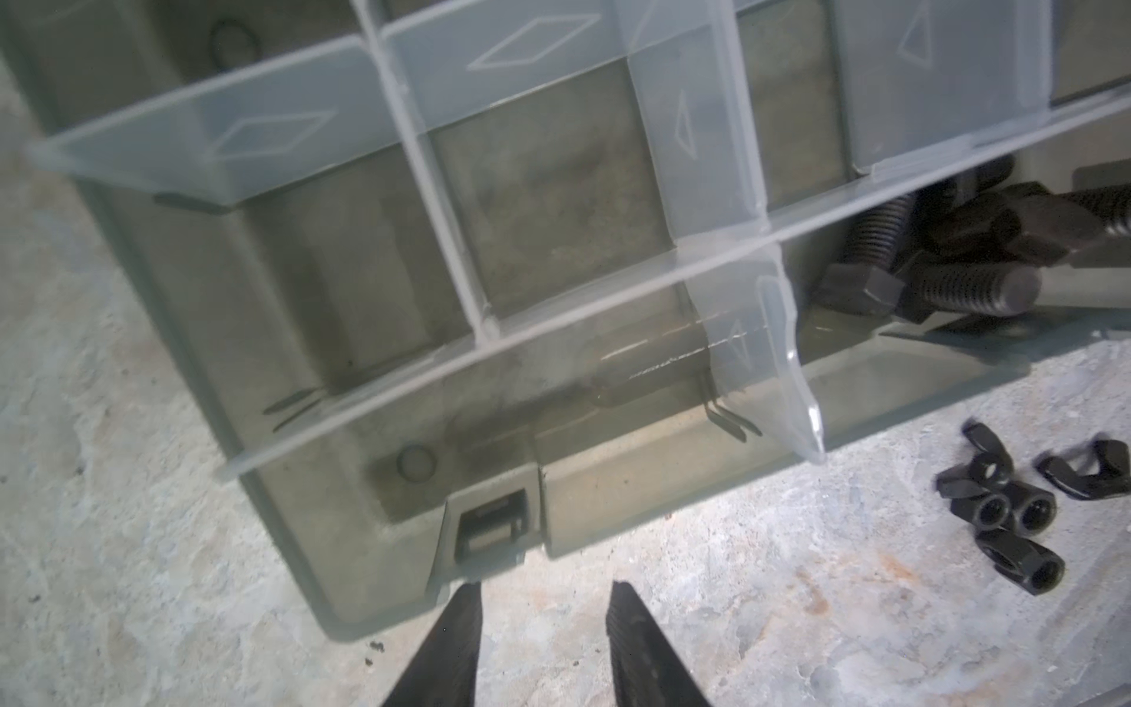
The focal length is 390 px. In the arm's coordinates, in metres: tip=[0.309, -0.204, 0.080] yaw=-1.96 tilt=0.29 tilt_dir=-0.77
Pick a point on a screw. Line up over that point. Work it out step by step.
Screw: at (991, 288)
Going straight down, the gripper lands at: (532, 478)
Gap right in the picture: about 0.142 m
Gap up in the picture: about 0.067 m
Picture right, in the arm's axes = (cos(yaw), sin(yaw)) = (cos(-1.96), sin(-1.96)) = (-0.379, -0.925)
Picture up, in the arm's axes = (-sin(yaw), cos(yaw)) = (0.925, -0.379)
Move = gap right * picture right + gap up * picture up = 0.142 * (-0.379, -0.925) + 0.067 * (0.925, -0.379) = (0.008, -0.157) m
Target = tip + move = (0.309, -0.204) + (0.008, -0.157) = (0.317, -0.361) m
Length of the move = sqrt(0.008^2 + (-0.157)^2) = 0.157 m
Lined up already (within 0.02 m)? 0.157 >= 0.02, so no
